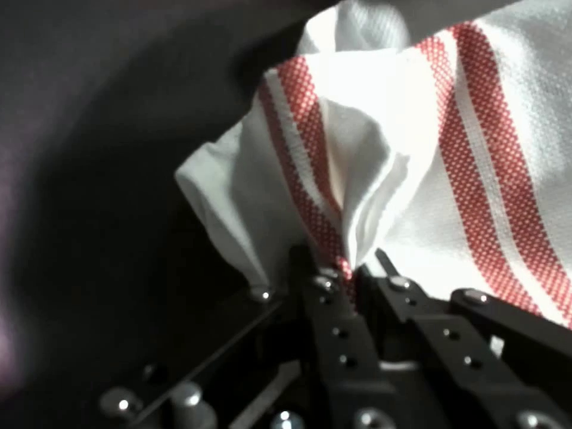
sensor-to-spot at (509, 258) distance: 17.2 centimetres.
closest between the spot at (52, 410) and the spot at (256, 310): The spot at (256, 310).
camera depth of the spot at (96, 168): 16.8 centimetres.
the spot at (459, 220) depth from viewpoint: 17.3 centimetres.
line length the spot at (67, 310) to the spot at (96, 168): 5.6 centimetres.
